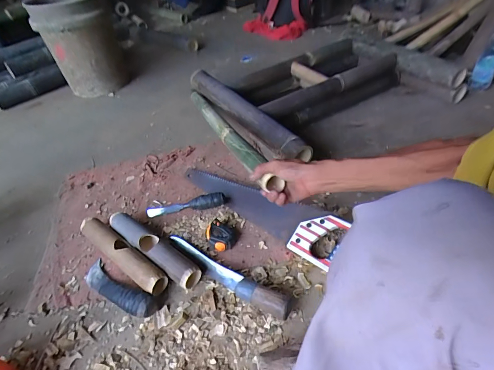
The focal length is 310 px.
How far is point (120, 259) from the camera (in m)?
0.672
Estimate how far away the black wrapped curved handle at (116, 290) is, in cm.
64.3
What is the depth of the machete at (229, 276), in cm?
64.6
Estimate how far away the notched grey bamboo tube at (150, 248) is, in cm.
70.4
